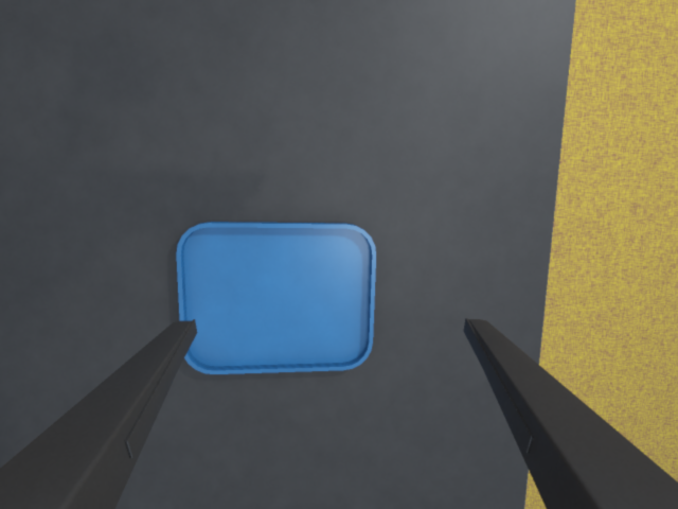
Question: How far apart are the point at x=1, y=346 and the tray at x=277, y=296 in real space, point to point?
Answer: Approximately 28.3 cm

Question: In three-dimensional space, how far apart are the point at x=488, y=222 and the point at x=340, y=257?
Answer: Approximately 17.0 cm

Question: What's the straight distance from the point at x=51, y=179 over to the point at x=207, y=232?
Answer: Approximately 15.3 cm

